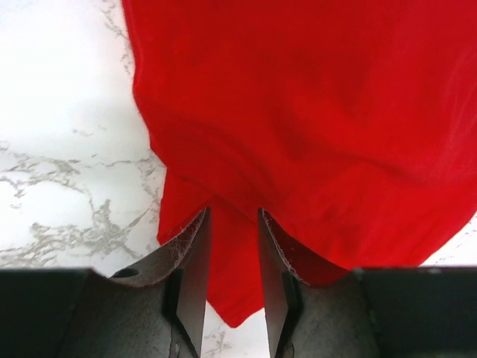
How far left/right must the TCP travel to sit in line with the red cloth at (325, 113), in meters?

Something like 0.049 meters right.

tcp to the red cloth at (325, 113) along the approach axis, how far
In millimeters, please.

That'd be 46 millimeters.

